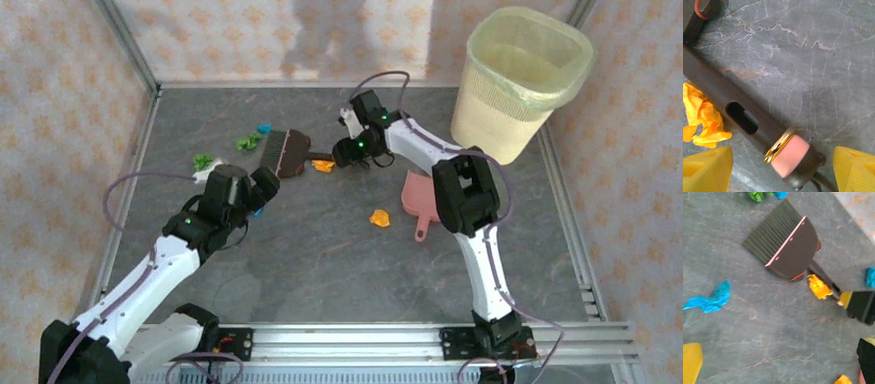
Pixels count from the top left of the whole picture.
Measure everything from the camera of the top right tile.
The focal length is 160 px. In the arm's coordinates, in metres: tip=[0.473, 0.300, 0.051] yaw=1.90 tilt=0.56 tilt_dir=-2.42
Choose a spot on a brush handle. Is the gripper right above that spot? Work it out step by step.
Brush handle: pixel (709, 79)
Where the gripper would land: (784, 151)
Error right in the picture ≈ -0.057 m
Error up in the picture ≈ 0.047 m
Picture right, in the arm's axes = (cos(yaw), sin(yaw)) = (cos(1.90), sin(1.90)) = (-0.323, 0.946)
Picture up, in the arm's axes = (-sin(yaw), cos(yaw)) = (-0.946, -0.323)
Move = error right × picture right + error up × picture up = -0.057 × (-0.323, 0.946) + 0.047 × (-0.946, -0.323) = (-0.026, -0.069) m
Target = tip + move = (0.473, 0.300) + (-0.026, -0.069) = (0.447, 0.231) m
Distance to move = √((-0.026)² + (-0.069)²) = 0.074 m
Lined up (within 0.02 m)? 0.074 ≥ 0.02, so no
